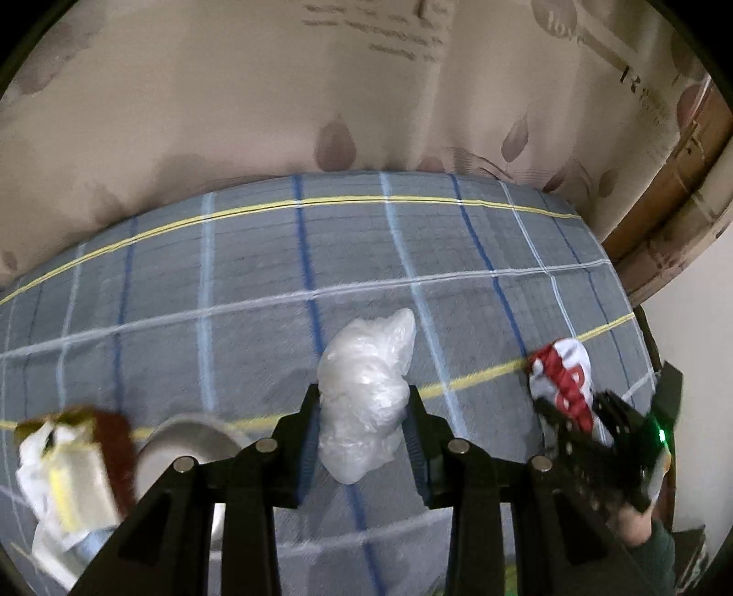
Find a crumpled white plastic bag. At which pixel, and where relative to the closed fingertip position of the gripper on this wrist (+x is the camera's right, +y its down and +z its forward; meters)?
[367,394], offset (0.003, -0.001, -0.014)

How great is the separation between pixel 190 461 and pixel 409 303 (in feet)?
0.765

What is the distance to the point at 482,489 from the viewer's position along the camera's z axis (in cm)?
6.0

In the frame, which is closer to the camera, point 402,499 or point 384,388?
point 384,388

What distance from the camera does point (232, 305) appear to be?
242 mm

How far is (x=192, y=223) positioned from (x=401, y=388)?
0.284 meters

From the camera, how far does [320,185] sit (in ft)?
0.965

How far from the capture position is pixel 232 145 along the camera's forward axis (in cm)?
23.1

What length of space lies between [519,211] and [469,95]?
199 mm

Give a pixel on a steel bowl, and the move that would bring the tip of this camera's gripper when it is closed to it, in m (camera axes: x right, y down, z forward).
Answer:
(188, 440), offset (-0.124, 0.055, 0.029)

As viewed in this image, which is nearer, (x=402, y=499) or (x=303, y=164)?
(x=402, y=499)

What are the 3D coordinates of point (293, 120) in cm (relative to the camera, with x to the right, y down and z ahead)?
(-7.0, -20.0, 23.2)

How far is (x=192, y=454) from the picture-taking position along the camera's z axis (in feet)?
0.500

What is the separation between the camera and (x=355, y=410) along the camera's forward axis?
117 mm

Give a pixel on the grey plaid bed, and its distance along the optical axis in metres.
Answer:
(257, 284), 0.254 metres

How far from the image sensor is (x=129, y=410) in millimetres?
184

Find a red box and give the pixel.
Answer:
[115,440]

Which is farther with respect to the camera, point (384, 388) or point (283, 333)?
point (283, 333)

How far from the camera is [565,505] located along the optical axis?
0.049 metres

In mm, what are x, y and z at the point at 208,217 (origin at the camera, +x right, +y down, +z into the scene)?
(-169, -108, 264)

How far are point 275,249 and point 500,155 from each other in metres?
0.350

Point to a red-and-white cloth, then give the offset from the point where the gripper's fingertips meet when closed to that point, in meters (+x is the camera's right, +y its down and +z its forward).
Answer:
[564, 376], offset (0.198, 0.025, 0.089)
